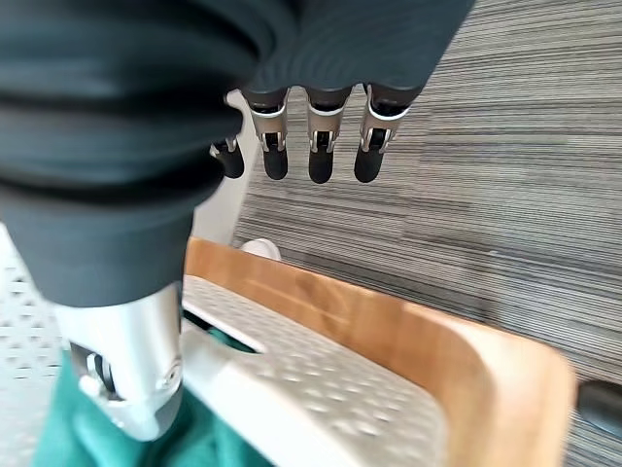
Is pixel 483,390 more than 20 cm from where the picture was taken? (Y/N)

N

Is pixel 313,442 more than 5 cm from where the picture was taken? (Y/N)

Y

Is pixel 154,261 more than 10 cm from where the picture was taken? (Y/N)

N

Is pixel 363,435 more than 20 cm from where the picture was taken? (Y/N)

N

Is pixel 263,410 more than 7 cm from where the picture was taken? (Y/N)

Y

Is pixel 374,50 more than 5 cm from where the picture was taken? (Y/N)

Y

